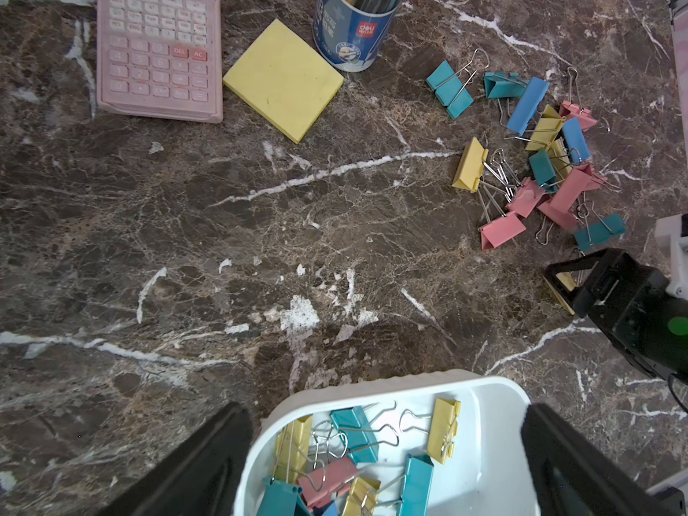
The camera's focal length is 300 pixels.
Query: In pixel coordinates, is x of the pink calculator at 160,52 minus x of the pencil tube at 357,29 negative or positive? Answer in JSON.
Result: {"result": "negative"}
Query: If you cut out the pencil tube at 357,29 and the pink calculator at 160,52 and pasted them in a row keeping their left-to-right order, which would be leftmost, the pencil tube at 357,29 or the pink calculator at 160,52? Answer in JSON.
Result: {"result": "the pink calculator"}
